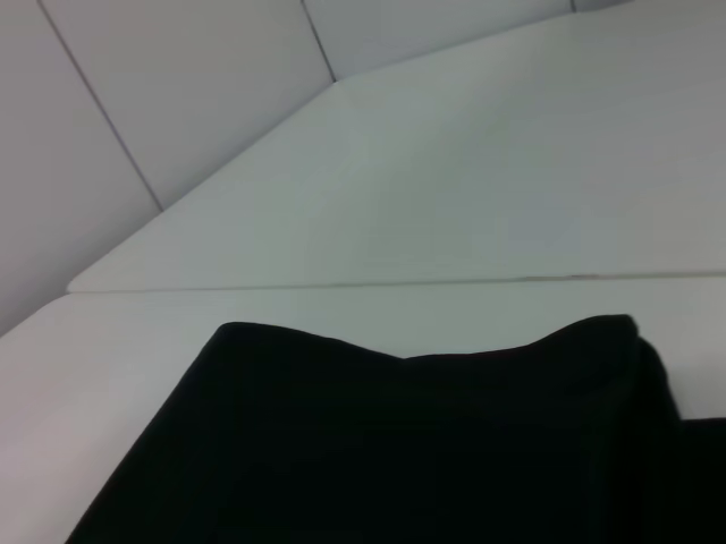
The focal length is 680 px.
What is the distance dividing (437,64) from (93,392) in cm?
66.2

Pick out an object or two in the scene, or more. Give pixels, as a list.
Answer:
- shirt [397, 453]

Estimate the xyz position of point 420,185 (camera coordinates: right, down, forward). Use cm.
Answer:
(4.4, -7.7, 60.1)

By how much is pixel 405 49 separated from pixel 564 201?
2.113ft

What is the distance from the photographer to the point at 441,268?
1.493 feet

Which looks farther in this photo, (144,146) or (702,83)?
(144,146)

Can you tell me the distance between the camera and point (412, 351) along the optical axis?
384 millimetres

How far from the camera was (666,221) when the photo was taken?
396mm

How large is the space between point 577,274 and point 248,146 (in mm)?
708

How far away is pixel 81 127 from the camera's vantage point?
2.696ft

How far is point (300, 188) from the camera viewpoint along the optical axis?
732 mm

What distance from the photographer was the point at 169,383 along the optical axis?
46.8cm

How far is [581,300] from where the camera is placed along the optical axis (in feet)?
1.191

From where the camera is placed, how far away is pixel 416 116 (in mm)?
787

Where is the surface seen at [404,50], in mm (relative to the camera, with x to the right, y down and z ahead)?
(52, -336, 1040)

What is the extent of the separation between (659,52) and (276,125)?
57.1 centimetres

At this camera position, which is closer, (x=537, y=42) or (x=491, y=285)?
(x=491, y=285)

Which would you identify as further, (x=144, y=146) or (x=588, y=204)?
(x=144, y=146)
